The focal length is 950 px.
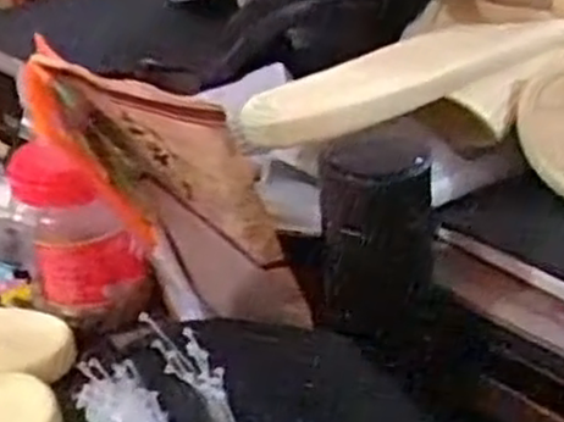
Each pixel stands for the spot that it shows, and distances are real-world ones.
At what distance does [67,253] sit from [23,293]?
0.08 m

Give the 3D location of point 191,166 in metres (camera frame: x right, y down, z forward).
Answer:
(-0.053, -0.026, 0.562)

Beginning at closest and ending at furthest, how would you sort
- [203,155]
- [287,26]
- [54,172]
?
[203,155] < [54,172] < [287,26]

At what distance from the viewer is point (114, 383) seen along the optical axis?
61.0 centimetres

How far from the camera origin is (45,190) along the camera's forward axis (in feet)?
2.23

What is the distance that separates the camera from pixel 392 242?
61.1cm

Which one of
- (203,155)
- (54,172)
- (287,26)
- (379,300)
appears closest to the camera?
(203,155)

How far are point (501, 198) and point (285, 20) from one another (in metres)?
0.27

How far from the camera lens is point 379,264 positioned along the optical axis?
1.998 feet

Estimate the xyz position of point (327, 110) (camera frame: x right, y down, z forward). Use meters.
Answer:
(0.027, -0.060, 0.562)

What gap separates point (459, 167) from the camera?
0.61 m

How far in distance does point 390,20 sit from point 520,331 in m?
0.36

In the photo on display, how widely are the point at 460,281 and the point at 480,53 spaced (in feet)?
0.51

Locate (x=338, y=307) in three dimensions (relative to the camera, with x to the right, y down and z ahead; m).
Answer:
(0.036, 0.061, 0.600)

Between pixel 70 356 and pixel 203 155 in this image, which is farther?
pixel 70 356

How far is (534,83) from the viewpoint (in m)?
0.61

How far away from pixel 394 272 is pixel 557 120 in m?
0.15

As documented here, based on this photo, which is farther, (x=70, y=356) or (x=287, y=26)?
(x=287, y=26)

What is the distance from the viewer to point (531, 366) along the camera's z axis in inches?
21.79

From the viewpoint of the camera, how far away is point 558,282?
0.56 metres

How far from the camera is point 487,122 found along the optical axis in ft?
1.99

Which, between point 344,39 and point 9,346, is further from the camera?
point 344,39

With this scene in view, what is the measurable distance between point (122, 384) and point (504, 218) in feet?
0.88
